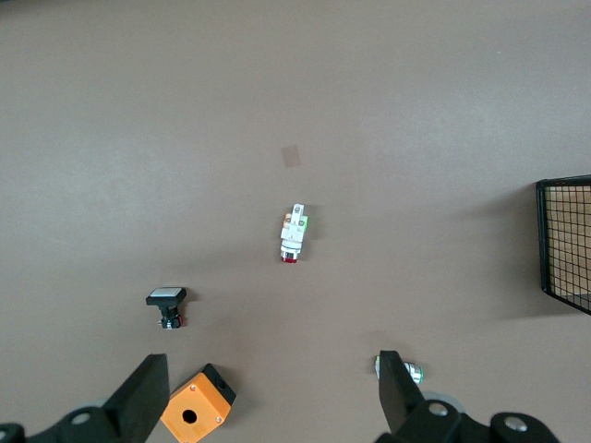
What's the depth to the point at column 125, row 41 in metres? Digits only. 0.523
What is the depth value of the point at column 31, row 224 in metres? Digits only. 0.571
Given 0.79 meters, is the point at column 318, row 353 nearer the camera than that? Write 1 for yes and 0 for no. 1
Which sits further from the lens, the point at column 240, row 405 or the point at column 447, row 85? point at column 240, row 405
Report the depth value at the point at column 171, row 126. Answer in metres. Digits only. 0.530
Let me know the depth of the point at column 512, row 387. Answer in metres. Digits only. 0.521
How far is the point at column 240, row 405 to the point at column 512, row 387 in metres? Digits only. 0.414
